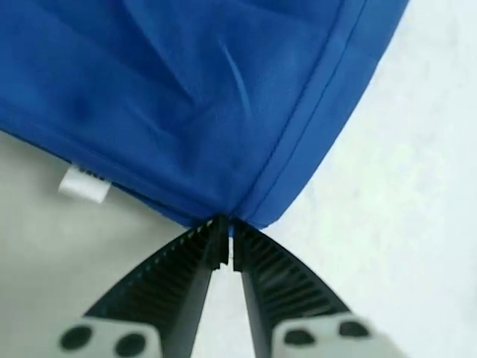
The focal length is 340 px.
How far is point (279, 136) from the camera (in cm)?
12.8
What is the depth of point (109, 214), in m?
0.13
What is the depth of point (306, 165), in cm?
13.3
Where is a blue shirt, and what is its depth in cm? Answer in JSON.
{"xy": [202, 98], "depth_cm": 12.8}
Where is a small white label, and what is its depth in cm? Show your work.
Pixel: (84, 184)
Edges: (63, 177), (105, 196)
Size in the image = √((105 − 63)² + (196 − 177)²) = 46 px
Real size ≈ 1.6 cm
Distance = focal length × real size ÷ size in the image = 340 × 1.6 ÷ 46 = 11.8 cm
